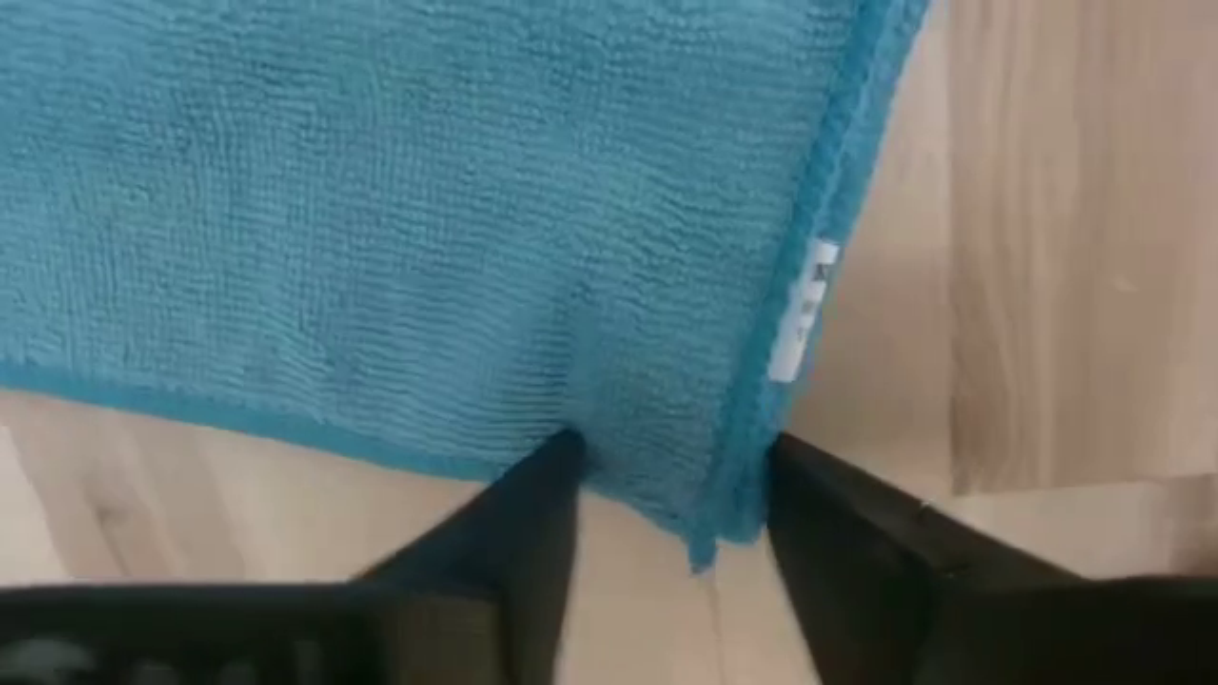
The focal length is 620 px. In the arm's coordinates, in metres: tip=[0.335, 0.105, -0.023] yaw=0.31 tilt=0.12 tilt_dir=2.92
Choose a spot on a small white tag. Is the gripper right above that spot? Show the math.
Small white tag: at (805, 297)
Spot straight below the gripper: (669, 450)
Error right in the picture ≈ 0.018 m
Error up in the picture ≈ 0.031 m
Picture right, in the arm's axes = (cos(yaw), sin(yaw)) = (cos(0.31), sin(0.31)) = (0.952, 0.305)
Picture up, in the arm's axes = (-sin(yaw), cos(yaw)) = (-0.305, 0.952)
Move = error right × picture right + error up × picture up = 0.018 × (0.952, 0.305) + 0.031 × (-0.305, 0.952) = (0.008, 0.035) m
Target = tip + move = (0.335, 0.105) + (0.008, 0.035) = (0.343, 0.140) m
Distance to move = √(0.008² + 0.035²) = 0.036 m
Lined up (within 0.02 m)? 0.036 ≥ 0.02, so no
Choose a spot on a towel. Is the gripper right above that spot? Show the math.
Towel: at (412, 231)
Spot straight below the gripper: (669, 450)
Error right in the picture ≈ -0.039 m
Error up in the picture ≈ 0.040 m
Picture right, in the arm's axes = (cos(yaw), sin(yaw)) = (cos(0.31), sin(0.31)) = (0.952, 0.305)
Picture up, in the arm's axes = (-sin(yaw), cos(yaw)) = (-0.305, 0.952)
Move = error right × picture right + error up × picture up = -0.039 × (0.952, 0.305) + 0.040 × (-0.305, 0.952) = (-0.049, 0.026) m
Target = tip + move = (0.335, 0.105) + (-0.049, 0.026) = (0.286, 0.131) m
Distance to move = √((-0.049)² + 0.026²) = 0.055 m
Lined up (within 0.02 m)? 0.055 ≥ 0.02, so no
